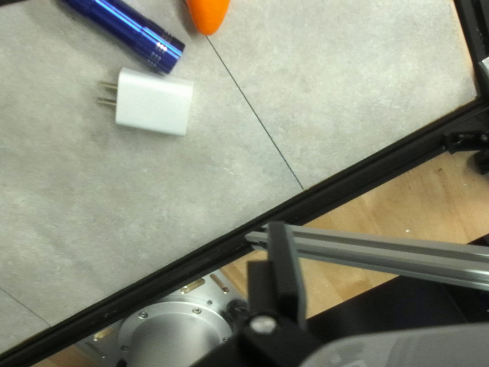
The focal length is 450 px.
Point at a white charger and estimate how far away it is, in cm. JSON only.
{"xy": [151, 103], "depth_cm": 32.5}
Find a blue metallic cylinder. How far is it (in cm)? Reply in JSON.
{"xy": [148, 40], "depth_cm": 30.6}
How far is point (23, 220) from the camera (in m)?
0.402
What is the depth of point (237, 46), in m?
0.331
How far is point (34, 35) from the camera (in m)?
0.318
